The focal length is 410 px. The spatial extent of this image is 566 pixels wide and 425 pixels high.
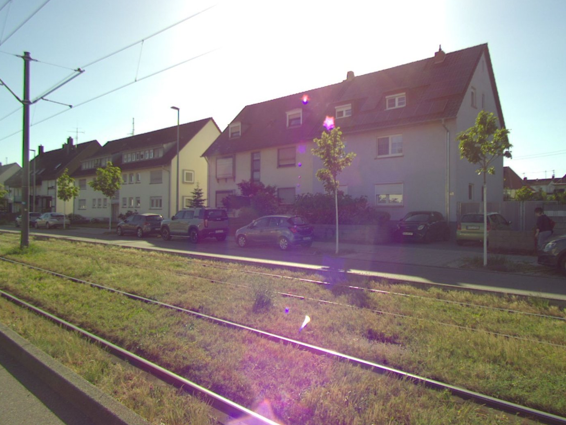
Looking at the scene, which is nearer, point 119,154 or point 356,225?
point 356,225

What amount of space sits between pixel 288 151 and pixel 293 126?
208 cm

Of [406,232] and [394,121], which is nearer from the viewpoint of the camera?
[406,232]

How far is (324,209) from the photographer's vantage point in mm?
22124

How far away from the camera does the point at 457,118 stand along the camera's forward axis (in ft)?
71.8

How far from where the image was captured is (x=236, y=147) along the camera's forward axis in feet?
110

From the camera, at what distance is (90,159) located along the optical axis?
53.9 metres

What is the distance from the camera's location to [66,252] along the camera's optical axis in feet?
49.6

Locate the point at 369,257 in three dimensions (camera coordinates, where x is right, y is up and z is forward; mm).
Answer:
(3033, -1541, 14308)

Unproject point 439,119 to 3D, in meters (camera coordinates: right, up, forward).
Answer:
(8.47, 4.87, 21.74)

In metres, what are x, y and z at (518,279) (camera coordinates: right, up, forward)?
(5.39, -1.50, 9.24)

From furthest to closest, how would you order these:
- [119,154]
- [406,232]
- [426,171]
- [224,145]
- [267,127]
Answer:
1. [119,154]
2. [224,145]
3. [267,127]
4. [426,171]
5. [406,232]

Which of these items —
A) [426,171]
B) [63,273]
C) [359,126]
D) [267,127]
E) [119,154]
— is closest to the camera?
[63,273]

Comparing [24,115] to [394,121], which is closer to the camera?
[24,115]

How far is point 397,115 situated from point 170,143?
2678cm

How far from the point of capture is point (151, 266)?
11.4 m

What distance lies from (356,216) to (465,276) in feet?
40.2

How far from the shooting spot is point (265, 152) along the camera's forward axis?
3173 centimetres

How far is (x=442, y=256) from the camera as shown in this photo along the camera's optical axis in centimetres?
1412

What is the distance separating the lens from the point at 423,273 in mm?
10310

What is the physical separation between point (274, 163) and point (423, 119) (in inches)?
479

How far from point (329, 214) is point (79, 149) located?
56592 mm

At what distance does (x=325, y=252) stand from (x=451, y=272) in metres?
6.00
